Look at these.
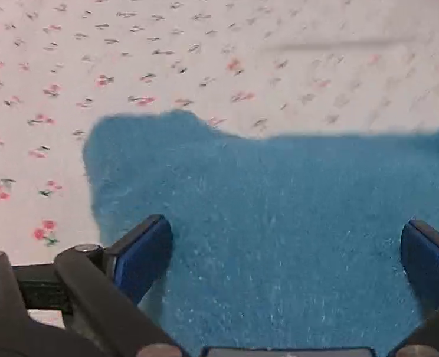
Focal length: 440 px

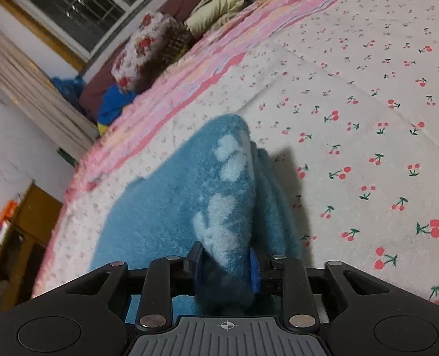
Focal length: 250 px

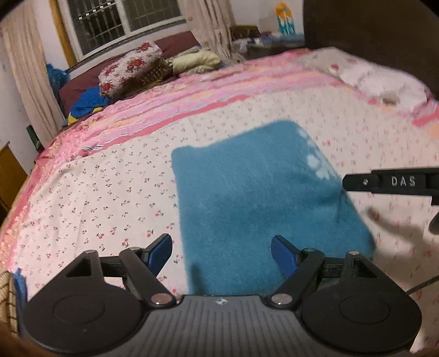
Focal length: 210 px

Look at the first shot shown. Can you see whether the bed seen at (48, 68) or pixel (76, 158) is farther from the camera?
The bed seen at (48, 68)
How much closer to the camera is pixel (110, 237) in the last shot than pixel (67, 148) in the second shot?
1.760 metres
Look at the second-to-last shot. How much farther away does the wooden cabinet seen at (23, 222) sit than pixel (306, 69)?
0.844 metres
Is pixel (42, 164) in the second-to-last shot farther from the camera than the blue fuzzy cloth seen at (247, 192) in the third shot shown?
Yes
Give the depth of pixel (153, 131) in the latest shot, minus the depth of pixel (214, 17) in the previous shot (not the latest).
-0.713 metres
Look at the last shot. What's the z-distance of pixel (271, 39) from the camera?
1.151 metres
